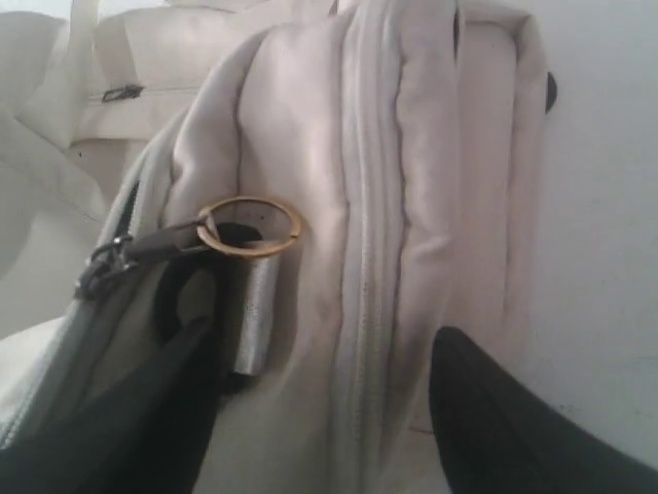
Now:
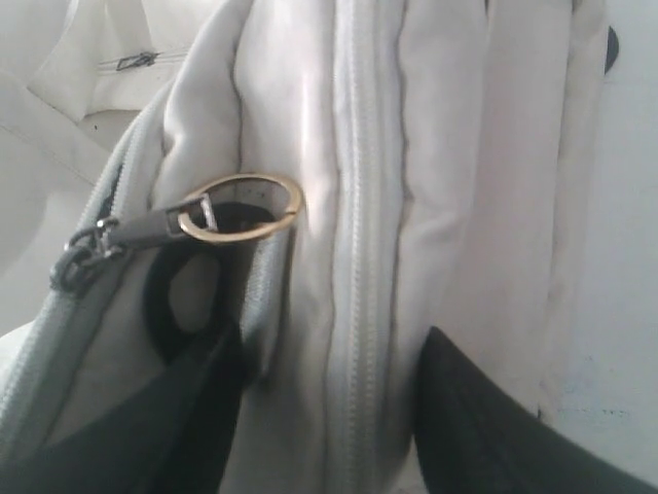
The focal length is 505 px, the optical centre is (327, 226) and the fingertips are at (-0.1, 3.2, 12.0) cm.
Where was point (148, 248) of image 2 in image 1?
[159, 262]
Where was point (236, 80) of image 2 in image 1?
[240, 118]
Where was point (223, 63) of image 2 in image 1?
[229, 104]
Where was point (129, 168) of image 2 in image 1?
[143, 192]
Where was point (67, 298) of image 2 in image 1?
[88, 307]
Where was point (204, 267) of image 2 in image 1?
[205, 281]
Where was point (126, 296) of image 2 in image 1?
[140, 305]
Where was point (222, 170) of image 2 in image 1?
[221, 195]
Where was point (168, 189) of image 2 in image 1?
[178, 211]
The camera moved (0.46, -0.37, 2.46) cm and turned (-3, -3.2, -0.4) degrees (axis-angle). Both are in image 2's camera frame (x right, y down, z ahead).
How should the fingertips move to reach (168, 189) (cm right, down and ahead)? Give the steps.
Match in image 1: (178, 211)
Lens distortion: small
With the camera's turn undone = (178, 211) rotated by (3, 3.2, 0.4) degrees = (208, 184)
Parallax in x = 208 − 168 = 40 px
Pixels from centre = 208 − 327 = -119 px
Depth = (focal length × move right − pixels from centre × move ahead) ÷ parallax = (505 × 0.46 − (-119) × 2.46) ÷ 40 = (232.3 − (-292.74)) ÷ 40 = 525.04 ÷ 40 = 13.1 cm
Right of the camera = (x − centre x) × depth ÷ focal length = (168 − 327) × 13.1 ÷ 505 = -4.1 cm
Down from the camera = (y − centre y) × depth ÷ focal length = (189 − 226) × 13.1 ÷ 505 = -1.0 cm
Offset = (right, down, depth) − fingertips = (-4.1, -1.0, 13.1) − (-0.1, 3.2, 12.0) = (-4.0, -4.2, 1.1) cm
Would the fingertips close on that exact spot? no
